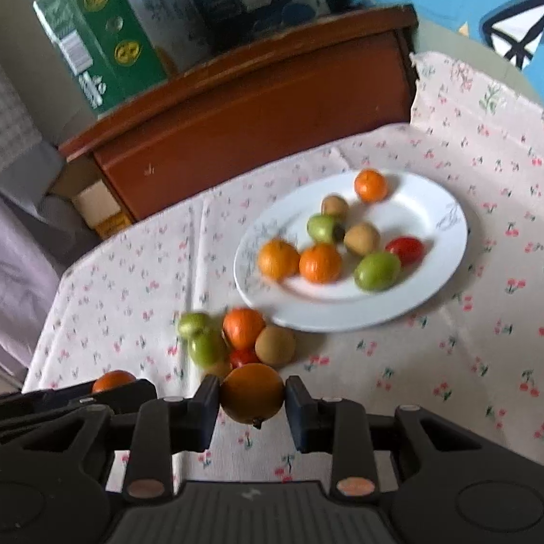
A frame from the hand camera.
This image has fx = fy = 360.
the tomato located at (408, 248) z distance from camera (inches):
9.6
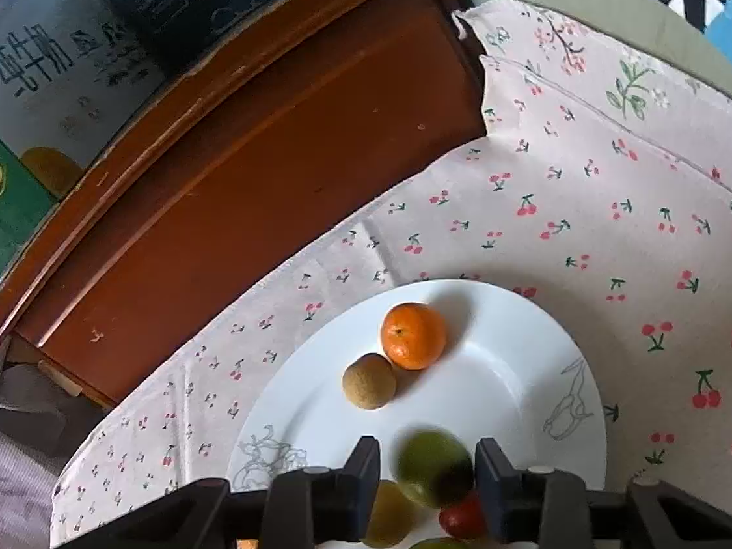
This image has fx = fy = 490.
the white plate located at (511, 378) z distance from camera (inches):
8.5
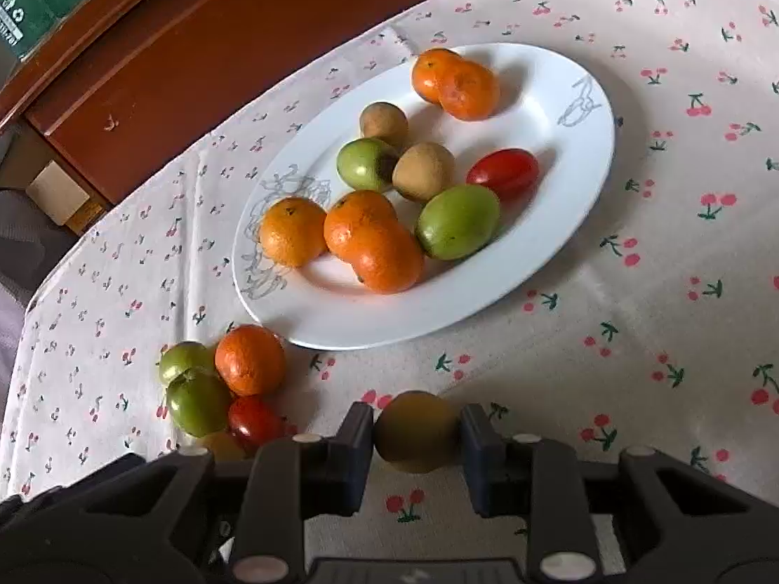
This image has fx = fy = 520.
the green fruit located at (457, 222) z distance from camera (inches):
7.7
